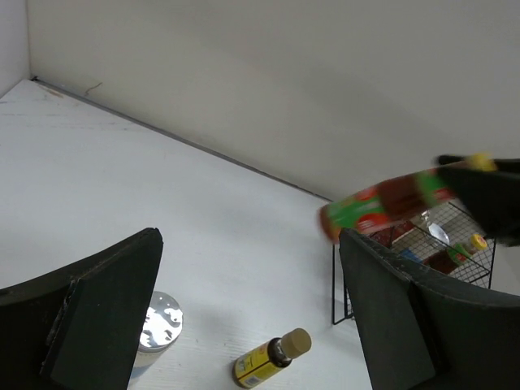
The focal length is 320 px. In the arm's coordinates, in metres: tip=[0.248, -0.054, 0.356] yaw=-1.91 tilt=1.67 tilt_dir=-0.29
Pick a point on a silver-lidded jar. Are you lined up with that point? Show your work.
Silver-lidded jar: at (163, 322)
Spot straight below the gripper: below the image
Offset right in the image ≈ 0.006 m
Offset up in the image ≈ 0.037 m
Image right, in the arm's axes = (cos(yaw), sin(yaw)) = (cos(-1.91), sin(-1.91)) = (-0.333, -0.943)
Image up, in the arm's axes = (-sin(yaw), cos(yaw)) = (0.943, -0.333)
Move = offset right * image right + offset up * image up = 0.006 * (-0.333, -0.943) + 0.037 * (0.943, -0.333) = (0.033, -0.018) m
Goal = tip + move = (0.248, -0.054) + (0.033, -0.018) = (0.281, -0.072) m
Distance to move = sqrt(0.033^2 + (-0.018)^2) = 0.038 m
Lined up (within 0.02 m)? 0.038 >= 0.02, so no
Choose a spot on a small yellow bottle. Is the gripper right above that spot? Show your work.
Small yellow bottle: at (270, 357)
Spot straight below the gripper: below the image
Offset right in the image ≈ 0.151 m
Offset up in the image ≈ 0.043 m
Image right, in the arm's axes = (cos(yaw), sin(yaw)) = (cos(-1.91), sin(-1.91)) = (-0.333, -0.943)
Image up, in the arm's axes = (-sin(yaw), cos(yaw)) = (0.943, -0.333)
Move = offset right * image right + offset up * image up = 0.151 * (-0.333, -0.943) + 0.043 * (0.943, -0.333) = (-0.010, -0.157) m
Goal = tip + move = (0.248, -0.054) + (-0.010, -0.157) = (0.238, -0.211) m
Distance to move = sqrt((-0.010)^2 + (-0.157)^2) = 0.157 m
Lined up (within 0.02 m)? 0.157 >= 0.02, so no
